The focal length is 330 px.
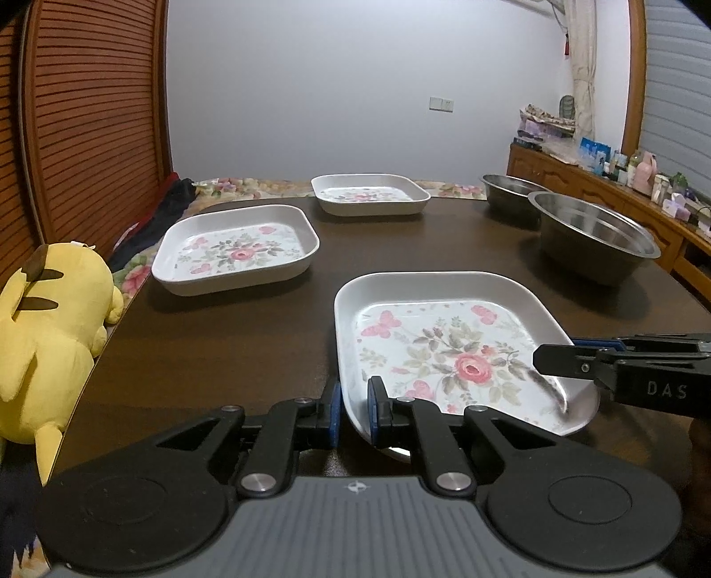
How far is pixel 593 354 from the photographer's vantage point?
0.485ft

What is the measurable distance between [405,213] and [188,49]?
2.193 meters

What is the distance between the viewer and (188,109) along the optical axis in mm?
1678

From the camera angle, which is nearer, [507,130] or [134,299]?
[134,299]

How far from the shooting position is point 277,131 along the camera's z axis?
1888 mm

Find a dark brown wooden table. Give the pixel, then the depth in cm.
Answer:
(249, 338), 21.0 cm

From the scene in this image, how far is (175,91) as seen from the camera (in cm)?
157.9

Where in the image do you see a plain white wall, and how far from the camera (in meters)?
[356, 80], 1.754 meters

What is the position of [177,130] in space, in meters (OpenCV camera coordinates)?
(-1.225, -1.197, 1.745)

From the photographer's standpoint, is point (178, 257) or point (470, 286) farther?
point (178, 257)

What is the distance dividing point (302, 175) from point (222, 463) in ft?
7.392

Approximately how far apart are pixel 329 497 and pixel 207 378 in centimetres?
14.9

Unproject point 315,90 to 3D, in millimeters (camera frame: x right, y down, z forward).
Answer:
(-283, -1384, 1757)

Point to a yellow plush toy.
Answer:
[49, 329]

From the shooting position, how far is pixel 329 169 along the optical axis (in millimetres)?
2095

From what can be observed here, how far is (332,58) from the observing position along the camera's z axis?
1643 mm

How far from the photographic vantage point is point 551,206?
0.365 metres

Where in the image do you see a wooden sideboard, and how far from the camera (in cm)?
[591,191], 137.0 cm

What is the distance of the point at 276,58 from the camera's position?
5.208ft

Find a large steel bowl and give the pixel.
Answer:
(593,236)

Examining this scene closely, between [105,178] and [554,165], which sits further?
[554,165]

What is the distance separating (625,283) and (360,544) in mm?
419
